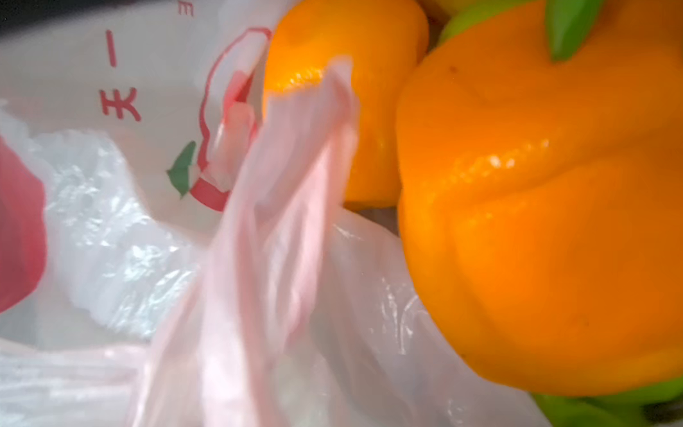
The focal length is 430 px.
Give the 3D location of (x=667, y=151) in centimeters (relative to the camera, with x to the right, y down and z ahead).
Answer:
(4.8, -0.8, 6.8)

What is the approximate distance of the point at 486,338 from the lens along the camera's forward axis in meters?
0.080

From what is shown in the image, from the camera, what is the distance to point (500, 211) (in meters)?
0.071

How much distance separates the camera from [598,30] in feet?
0.231

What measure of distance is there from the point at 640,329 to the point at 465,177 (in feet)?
0.127

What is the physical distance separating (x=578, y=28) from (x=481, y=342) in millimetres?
51

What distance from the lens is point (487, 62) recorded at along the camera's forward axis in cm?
7.7

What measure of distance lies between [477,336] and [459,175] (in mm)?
29

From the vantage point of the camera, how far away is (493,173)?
69 millimetres

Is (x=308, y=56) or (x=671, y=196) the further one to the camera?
(x=308, y=56)

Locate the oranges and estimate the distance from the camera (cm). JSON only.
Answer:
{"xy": [582, 194], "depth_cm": 7.0}

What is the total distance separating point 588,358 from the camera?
0.078m

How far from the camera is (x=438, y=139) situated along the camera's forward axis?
0.075 metres

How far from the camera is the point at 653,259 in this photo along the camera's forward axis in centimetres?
7.2

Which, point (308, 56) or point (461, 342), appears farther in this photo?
point (308, 56)

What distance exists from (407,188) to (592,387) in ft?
0.166

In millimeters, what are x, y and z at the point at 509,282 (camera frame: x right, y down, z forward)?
(28, 11, 74)
